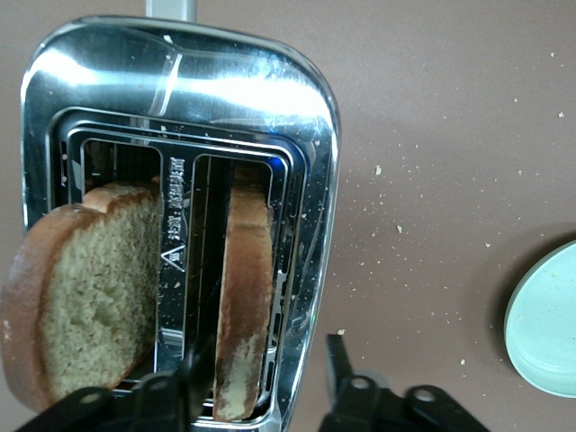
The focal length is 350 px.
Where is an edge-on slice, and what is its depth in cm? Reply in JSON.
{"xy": [245, 298], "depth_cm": 12.9}
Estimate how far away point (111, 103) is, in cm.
15.1
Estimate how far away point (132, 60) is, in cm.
14.7
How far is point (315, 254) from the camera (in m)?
0.173
